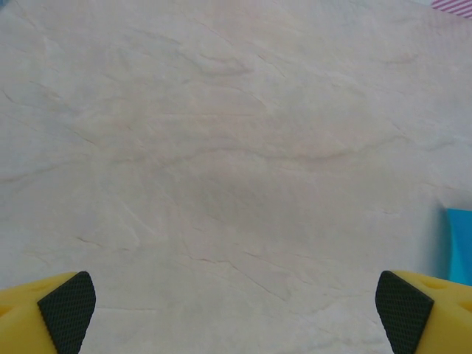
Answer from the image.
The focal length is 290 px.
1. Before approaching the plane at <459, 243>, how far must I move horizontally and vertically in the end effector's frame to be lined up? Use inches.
Go 8.8 inches right and 4.3 inches down.
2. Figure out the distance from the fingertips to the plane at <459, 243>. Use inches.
My estimate: 11.5 inches.
